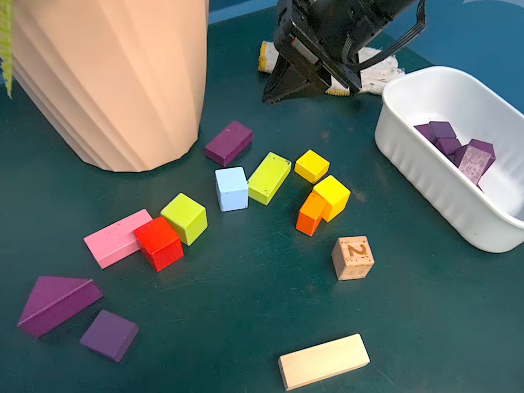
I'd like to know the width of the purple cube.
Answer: 1.3 inches
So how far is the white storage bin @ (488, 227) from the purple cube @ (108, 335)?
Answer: 14.6 inches
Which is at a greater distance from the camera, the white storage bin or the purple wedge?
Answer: The white storage bin
